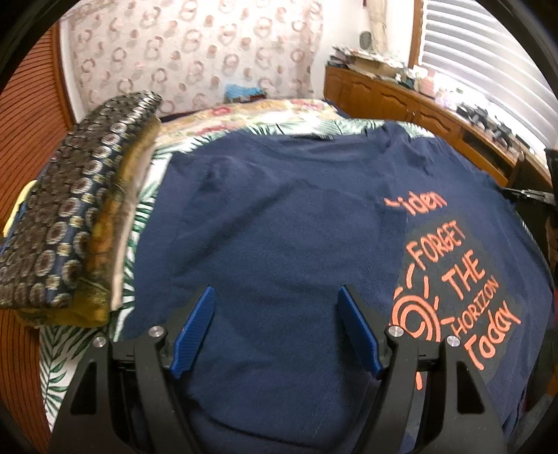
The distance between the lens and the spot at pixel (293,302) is 12 cm.
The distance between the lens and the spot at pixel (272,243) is 15 cm.
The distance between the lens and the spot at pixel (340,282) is 13 cm.
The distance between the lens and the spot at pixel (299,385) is 9 cm.
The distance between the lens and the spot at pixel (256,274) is 13 cm.
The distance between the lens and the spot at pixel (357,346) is 8 cm.
